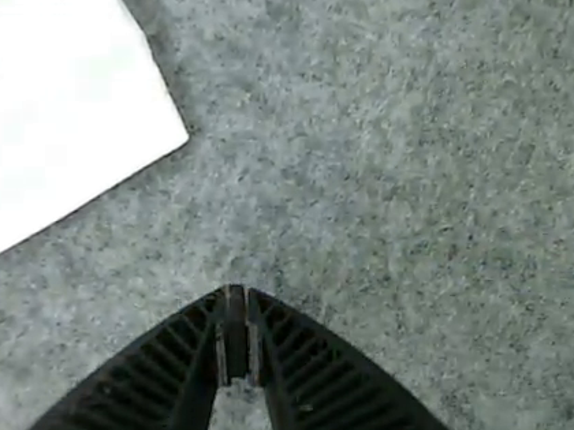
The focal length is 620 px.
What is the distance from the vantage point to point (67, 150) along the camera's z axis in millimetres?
141

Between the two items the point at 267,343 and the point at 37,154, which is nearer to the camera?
the point at 267,343

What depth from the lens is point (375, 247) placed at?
0.512ft

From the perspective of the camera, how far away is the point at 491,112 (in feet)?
0.521

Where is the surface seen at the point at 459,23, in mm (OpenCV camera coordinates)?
(43, -48, 156)

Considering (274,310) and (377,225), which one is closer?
(274,310)

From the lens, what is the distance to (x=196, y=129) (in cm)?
14.7

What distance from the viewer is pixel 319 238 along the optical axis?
0.154 meters

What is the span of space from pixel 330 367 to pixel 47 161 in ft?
0.266

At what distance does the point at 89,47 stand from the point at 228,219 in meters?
0.050

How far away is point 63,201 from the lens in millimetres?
141

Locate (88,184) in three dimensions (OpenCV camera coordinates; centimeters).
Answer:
(-4.6, -0.7, 14.2)

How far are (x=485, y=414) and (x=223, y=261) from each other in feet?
0.259

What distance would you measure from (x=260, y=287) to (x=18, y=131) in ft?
0.219

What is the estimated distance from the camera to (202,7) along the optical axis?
0.145m

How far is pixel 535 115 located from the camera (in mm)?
161

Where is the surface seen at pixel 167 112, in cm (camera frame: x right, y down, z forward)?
(-2.7, -2.4, 14.2)

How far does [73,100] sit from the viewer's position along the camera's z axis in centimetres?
13.9

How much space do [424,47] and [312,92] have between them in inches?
1.20

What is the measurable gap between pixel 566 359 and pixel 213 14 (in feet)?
0.414

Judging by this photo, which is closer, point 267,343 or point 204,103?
point 267,343
